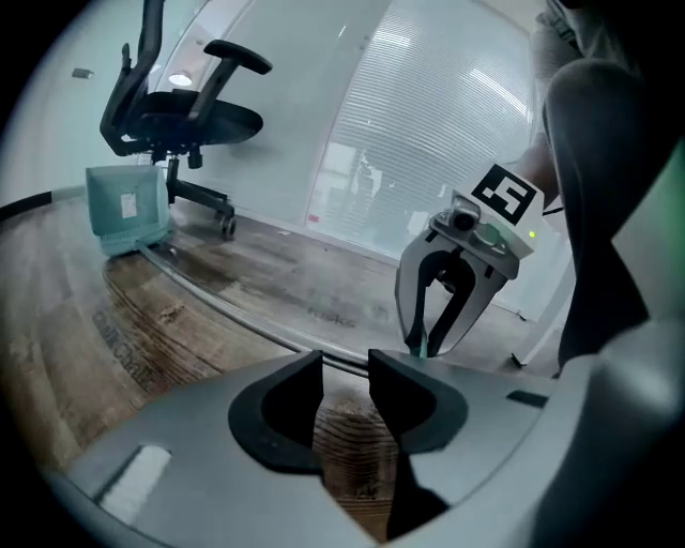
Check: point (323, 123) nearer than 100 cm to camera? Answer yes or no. Yes
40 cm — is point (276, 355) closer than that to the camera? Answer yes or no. Yes
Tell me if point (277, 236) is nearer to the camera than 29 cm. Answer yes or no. No
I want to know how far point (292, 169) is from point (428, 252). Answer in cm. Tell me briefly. Close to 86.2 cm.
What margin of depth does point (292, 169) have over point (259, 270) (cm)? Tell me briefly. Depth difference is 33.9 cm.
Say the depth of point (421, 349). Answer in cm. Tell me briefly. Close to 11.3 cm.
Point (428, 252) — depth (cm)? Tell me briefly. 14.2 cm from the camera.
